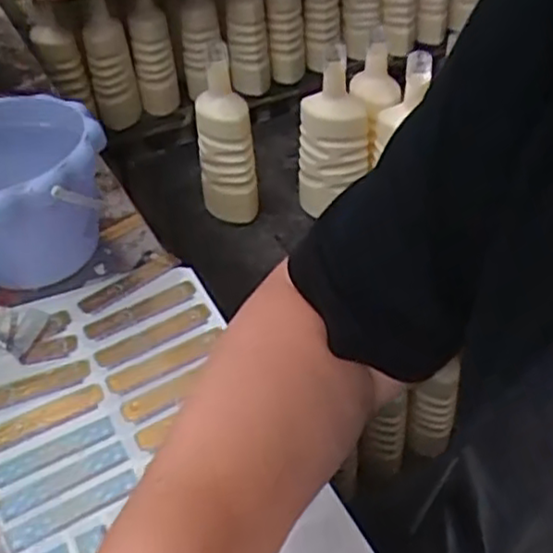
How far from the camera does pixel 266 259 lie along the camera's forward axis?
1086mm

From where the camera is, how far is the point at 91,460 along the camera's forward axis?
1.512ft

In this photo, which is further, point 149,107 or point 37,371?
point 149,107

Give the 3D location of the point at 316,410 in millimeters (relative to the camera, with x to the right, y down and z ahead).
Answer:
(18, 60, 311)

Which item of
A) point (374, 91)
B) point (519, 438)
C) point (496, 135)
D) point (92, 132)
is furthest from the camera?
point (374, 91)

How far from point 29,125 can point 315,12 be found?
95.6 centimetres

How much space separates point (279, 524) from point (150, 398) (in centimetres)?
22.0

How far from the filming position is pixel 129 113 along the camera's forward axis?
4.460ft

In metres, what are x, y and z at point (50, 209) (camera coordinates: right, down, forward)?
(-0.163, -0.048, 0.509)

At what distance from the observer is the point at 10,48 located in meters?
0.933

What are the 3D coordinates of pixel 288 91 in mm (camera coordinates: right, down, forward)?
(25, -392, 1490)

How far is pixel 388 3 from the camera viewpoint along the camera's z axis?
1418 mm

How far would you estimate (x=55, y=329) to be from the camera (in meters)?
0.552

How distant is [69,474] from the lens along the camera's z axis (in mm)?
454

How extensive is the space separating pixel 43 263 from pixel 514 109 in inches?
15.43

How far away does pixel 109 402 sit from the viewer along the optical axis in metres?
0.494

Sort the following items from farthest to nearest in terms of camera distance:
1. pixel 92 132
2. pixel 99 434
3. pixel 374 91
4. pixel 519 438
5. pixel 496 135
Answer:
1. pixel 374 91
2. pixel 92 132
3. pixel 99 434
4. pixel 496 135
5. pixel 519 438

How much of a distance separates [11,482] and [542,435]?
336mm

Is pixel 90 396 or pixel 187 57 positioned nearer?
pixel 90 396

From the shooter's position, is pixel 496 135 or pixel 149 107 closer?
pixel 496 135

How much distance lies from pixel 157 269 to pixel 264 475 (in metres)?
0.346

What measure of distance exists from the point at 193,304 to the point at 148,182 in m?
0.682

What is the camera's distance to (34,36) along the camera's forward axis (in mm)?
1198
